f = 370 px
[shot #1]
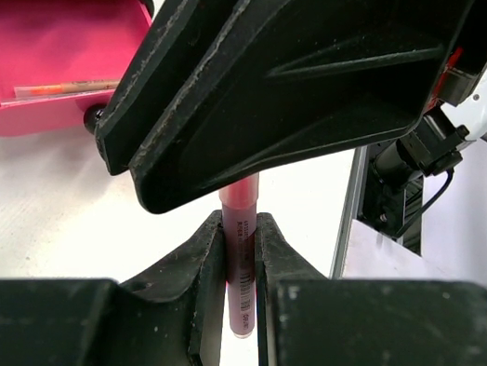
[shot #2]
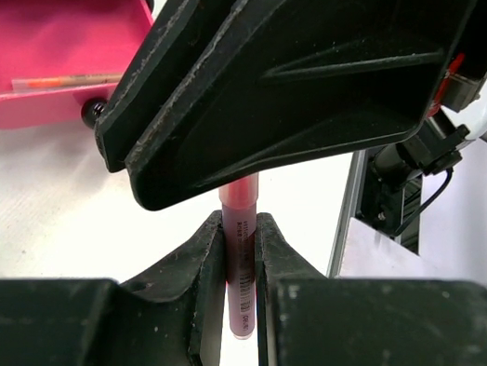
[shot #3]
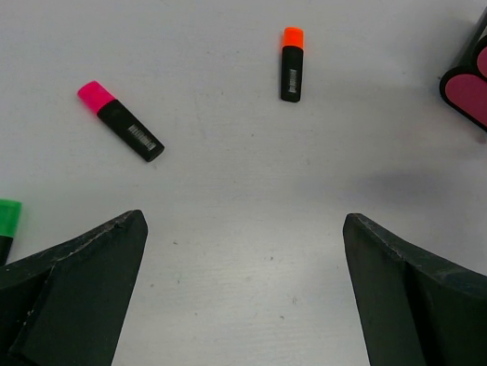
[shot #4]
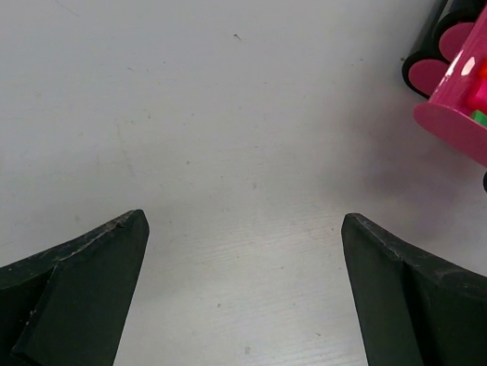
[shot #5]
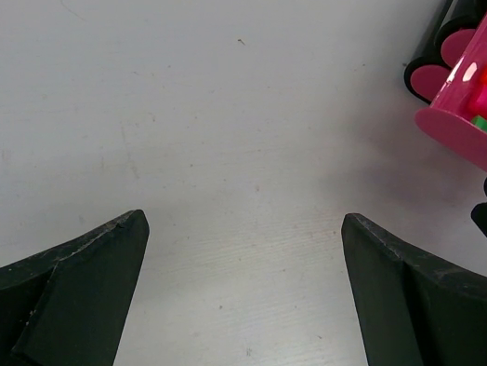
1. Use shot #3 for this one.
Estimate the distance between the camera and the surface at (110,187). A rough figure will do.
approximately 14 inches
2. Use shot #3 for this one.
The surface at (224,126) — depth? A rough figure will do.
approximately 16 inches
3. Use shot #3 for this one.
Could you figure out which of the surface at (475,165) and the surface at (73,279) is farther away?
the surface at (475,165)
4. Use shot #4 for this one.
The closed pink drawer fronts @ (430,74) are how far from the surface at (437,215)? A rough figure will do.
approximately 6 inches
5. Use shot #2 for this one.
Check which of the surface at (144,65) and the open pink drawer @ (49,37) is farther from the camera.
the open pink drawer @ (49,37)
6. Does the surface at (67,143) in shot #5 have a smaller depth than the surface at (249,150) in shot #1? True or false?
false
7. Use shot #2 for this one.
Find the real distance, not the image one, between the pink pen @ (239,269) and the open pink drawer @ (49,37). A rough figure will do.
approximately 14 inches
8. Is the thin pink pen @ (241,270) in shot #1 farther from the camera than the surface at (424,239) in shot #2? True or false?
false
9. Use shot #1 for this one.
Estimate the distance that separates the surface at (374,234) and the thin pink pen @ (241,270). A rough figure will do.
approximately 16 inches
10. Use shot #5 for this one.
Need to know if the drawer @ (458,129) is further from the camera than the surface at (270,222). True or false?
false
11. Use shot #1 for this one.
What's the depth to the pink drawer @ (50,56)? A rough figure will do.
approximately 14 inches
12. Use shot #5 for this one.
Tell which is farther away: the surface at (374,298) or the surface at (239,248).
the surface at (239,248)
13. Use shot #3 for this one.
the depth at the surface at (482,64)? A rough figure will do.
approximately 16 inches
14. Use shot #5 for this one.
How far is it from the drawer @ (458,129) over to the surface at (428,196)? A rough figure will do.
approximately 5 inches
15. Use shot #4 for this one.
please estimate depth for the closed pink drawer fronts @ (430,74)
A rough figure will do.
approximately 15 inches
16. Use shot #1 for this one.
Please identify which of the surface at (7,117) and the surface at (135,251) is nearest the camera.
the surface at (7,117)
